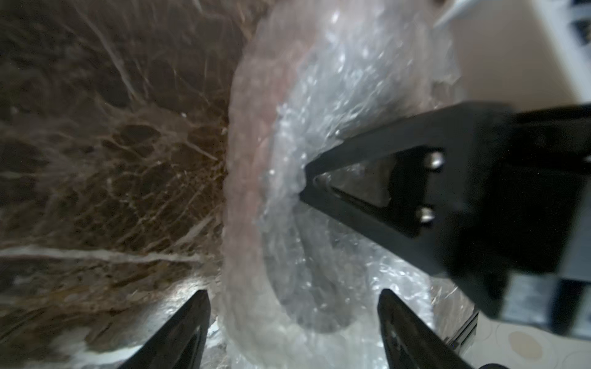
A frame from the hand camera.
A string stretched from the point at (82, 295) to the point at (74, 305) would measure 0.4cm.
Measured from the camera, the point at (74, 305) is 8.3cm away.
The Euclidean distance from the point at (498, 29) to the point at (123, 286) measures 18.4cm.
The camera's distance to the point at (82, 295) comes out to 8.4cm.
The z-distance from the camera to the point at (123, 18) is 8.4cm.
The point at (119, 329) lies at roughly 9.2cm from the camera.
From where the picture was taken, the point at (498, 29) is about 8.0cm away.
